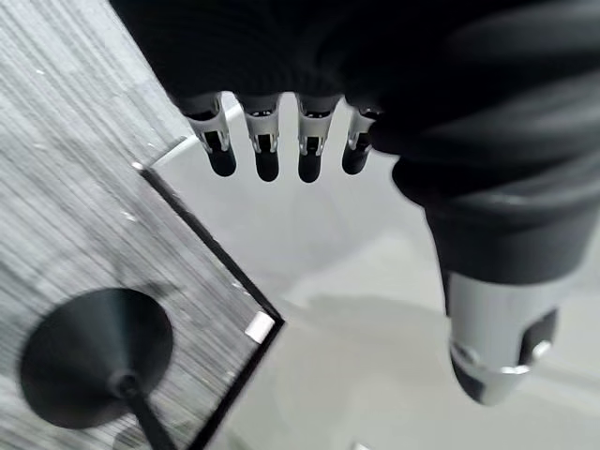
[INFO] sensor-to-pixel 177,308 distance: 70.0 centimeters
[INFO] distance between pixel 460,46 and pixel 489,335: 6.2 centimeters
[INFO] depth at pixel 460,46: 4.2 centimeters
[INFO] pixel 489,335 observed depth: 7.1 centimeters
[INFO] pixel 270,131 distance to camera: 16.6 centimeters
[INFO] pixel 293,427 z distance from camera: 62.4 centimeters
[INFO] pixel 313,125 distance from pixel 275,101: 4.9 centimeters
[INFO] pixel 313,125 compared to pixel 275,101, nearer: pixel 275,101
